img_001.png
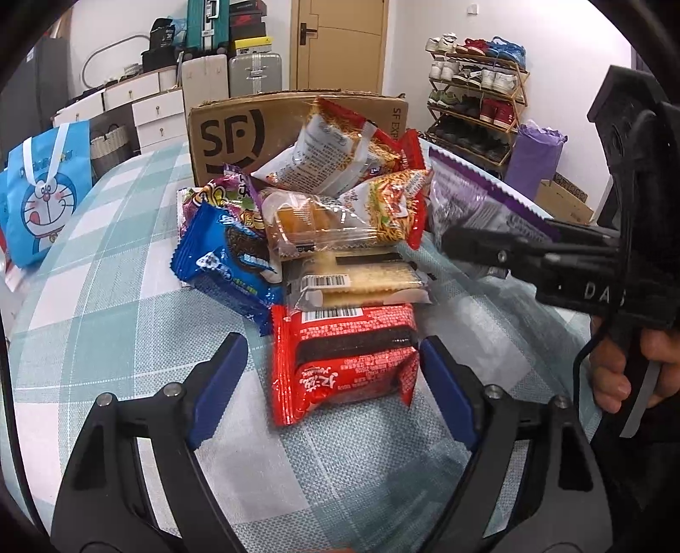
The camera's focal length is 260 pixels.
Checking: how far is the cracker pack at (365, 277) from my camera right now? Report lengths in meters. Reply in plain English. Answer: Along the camera's viewing axis, the cracker pack at (365, 277) is 0.14 m out.
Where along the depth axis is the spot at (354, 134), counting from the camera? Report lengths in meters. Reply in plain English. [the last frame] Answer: Measured from the camera, the spot at (354, 134) is 0.16 m away.
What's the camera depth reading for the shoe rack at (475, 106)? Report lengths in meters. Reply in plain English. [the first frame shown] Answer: The estimated depth of the shoe rack at (475, 106) from the camera is 1.26 m.
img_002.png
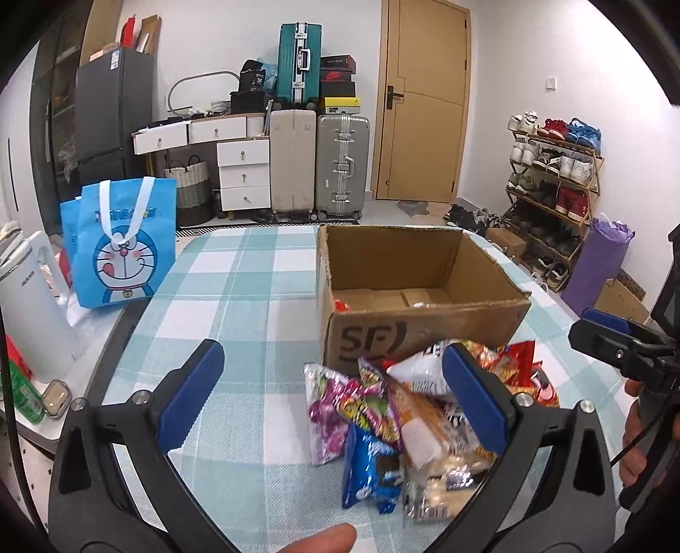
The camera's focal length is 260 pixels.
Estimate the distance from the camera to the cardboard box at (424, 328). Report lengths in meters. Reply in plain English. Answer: In camera coordinates, the cardboard box at (424, 328) has a depth of 0.20 m.
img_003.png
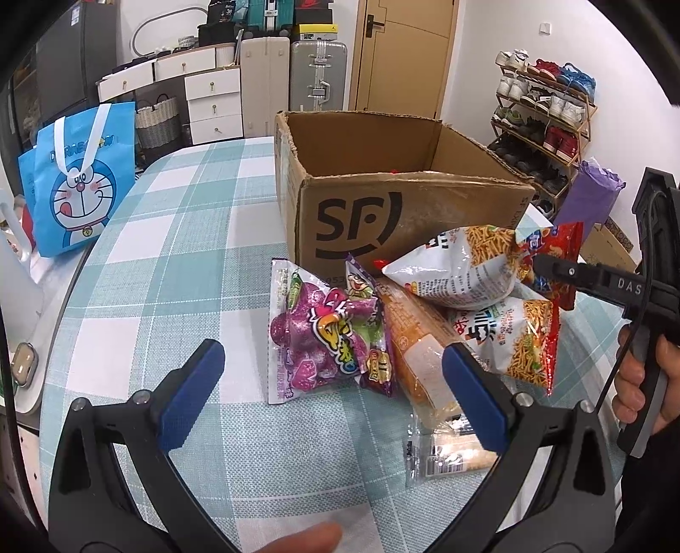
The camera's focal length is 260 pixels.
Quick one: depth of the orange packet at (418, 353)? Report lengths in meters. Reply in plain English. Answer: The distance from the camera to the orange packet at (418, 353) is 0.12 m.
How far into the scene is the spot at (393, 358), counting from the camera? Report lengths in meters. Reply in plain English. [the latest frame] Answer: The range from the camera to the spot at (393, 358) is 0.14 m.
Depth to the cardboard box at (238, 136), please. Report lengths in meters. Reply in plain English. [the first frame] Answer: The estimated depth of the cardboard box at (238, 136) from the camera is 0.19 m.
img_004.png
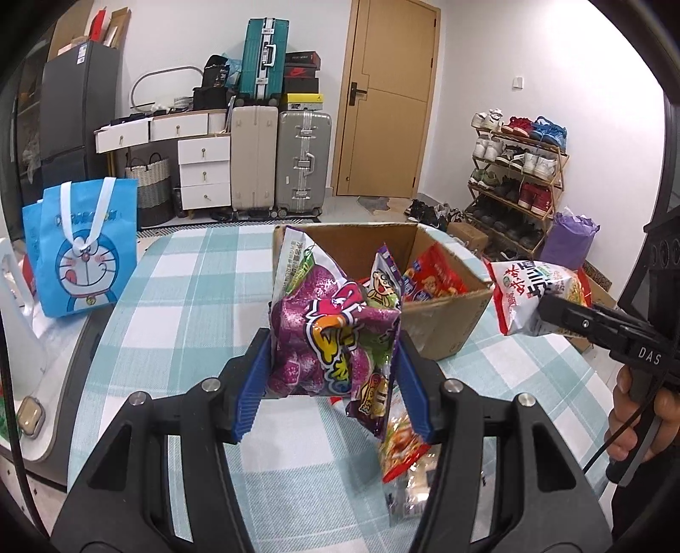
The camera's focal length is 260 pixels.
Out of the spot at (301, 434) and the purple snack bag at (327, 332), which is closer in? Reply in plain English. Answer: Looking at the spot at (301, 434) and the purple snack bag at (327, 332), the camera sits closer to the purple snack bag at (327, 332).
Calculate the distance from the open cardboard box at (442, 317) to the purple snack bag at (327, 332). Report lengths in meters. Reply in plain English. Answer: The segment joining the open cardboard box at (442, 317) and the purple snack bag at (327, 332) has a length of 0.17 m.
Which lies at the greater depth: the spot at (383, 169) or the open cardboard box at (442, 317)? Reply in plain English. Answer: Of the spot at (383, 169) and the open cardboard box at (442, 317), the camera is farther from the spot at (383, 169).
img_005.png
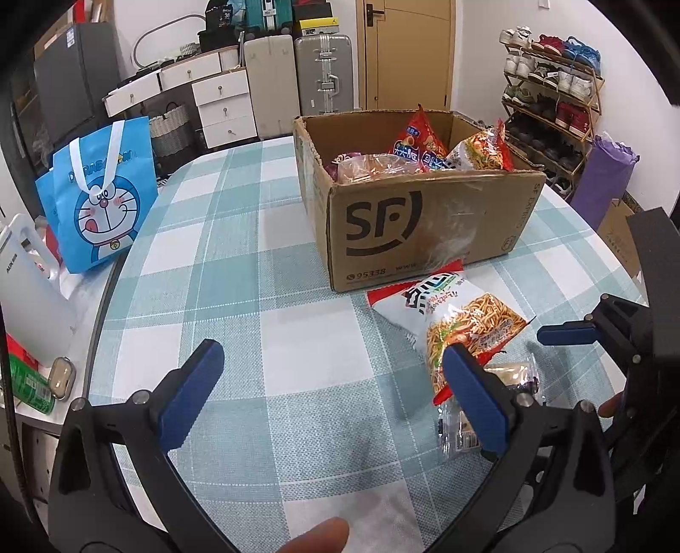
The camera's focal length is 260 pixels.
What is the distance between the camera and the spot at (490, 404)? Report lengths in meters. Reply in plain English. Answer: Looking through the camera, the spot at (490, 404) is about 0.06 m away.
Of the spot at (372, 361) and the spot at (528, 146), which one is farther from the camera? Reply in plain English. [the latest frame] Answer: Between the spot at (372, 361) and the spot at (528, 146), the one that lies farther from the camera is the spot at (528, 146).
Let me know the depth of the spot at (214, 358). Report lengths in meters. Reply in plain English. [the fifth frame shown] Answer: The camera sees the spot at (214, 358) at a depth of 0.10 m.
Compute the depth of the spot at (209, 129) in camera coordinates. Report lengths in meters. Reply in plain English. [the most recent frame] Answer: Seen from the camera, the spot at (209, 129) lies at a depth of 1.41 m.
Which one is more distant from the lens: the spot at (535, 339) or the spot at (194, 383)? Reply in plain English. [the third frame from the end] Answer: Ranking the spot at (535, 339) and the spot at (194, 383) by depth, the farther comes out as the spot at (535, 339).
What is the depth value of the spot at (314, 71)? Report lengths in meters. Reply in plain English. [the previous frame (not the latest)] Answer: The spot at (314, 71) appears at a camera distance of 1.47 m.
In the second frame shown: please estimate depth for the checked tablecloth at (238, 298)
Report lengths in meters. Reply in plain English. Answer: The depth of the checked tablecloth at (238, 298) is 0.35 m.
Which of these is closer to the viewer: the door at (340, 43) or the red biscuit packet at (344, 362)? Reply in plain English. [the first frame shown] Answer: The door at (340, 43) and the red biscuit packet at (344, 362) differ in depth, and the closer of them is the red biscuit packet.
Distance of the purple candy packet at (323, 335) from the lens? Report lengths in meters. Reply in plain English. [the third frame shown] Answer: The camera is separated from the purple candy packet at (323, 335) by 0.13 m.
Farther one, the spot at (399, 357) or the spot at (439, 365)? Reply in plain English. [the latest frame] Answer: Between the spot at (399, 357) and the spot at (439, 365), the greater distance from the camera belongs to the spot at (399, 357).
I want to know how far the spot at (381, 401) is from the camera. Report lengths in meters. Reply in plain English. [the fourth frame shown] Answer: Measured from the camera, the spot at (381, 401) is 0.10 m away.
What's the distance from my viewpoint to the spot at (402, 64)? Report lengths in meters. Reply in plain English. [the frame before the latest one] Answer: The image puts the spot at (402, 64) at a depth of 1.84 m.
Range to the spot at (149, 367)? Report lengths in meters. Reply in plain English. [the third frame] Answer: The spot at (149, 367) lies at roughly 0.14 m from the camera.
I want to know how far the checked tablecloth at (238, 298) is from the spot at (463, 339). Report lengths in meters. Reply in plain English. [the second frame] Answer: A straight line from the checked tablecloth at (238, 298) to the spot at (463, 339) would be 0.29 m long.
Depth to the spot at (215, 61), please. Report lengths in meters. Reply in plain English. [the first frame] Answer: The z-distance from the camera to the spot at (215, 61) is 1.13 m.
